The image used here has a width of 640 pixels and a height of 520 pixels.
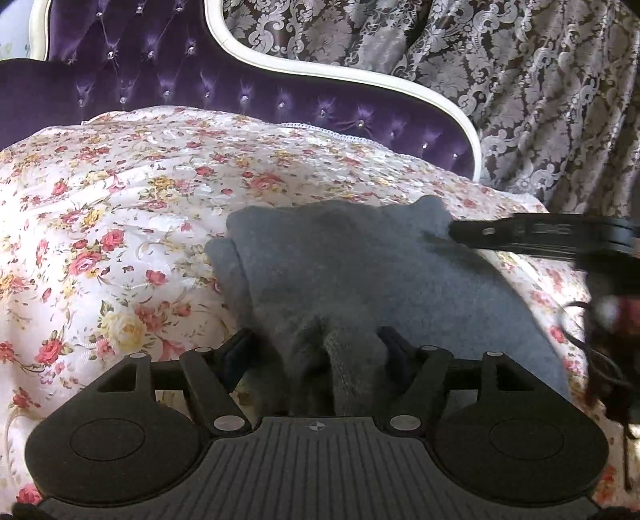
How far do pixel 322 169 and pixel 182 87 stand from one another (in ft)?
1.395

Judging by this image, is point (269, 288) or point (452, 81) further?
point (452, 81)

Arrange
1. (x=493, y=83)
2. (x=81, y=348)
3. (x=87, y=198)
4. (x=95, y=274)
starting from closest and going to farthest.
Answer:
1. (x=81, y=348)
2. (x=95, y=274)
3. (x=87, y=198)
4. (x=493, y=83)

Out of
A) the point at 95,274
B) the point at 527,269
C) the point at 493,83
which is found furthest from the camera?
the point at 493,83

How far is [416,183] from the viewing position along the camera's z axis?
48.1cm

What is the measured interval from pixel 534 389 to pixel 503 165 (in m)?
0.905

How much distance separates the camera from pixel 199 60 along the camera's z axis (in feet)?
1.657

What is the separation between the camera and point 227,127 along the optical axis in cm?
47.3

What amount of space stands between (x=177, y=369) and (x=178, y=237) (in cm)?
14.2

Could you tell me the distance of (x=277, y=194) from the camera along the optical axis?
0.955ft

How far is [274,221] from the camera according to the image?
0.191 m

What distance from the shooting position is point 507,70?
560 mm

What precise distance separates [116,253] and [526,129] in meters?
0.970

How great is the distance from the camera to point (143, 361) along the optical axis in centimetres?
8.3

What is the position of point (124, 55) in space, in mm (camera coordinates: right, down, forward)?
(-411, -456, 413)

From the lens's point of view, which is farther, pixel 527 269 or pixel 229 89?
pixel 229 89

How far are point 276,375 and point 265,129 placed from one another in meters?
0.487

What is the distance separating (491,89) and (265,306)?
86.6 cm

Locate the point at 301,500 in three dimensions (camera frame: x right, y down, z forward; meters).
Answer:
(-0.002, 0.040, 0.040)

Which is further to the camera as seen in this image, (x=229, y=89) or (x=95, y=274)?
(x=229, y=89)

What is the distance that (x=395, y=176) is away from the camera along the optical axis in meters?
0.467

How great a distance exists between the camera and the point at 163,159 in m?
0.287

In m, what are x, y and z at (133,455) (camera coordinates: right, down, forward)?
(-0.038, 0.039, 0.043)
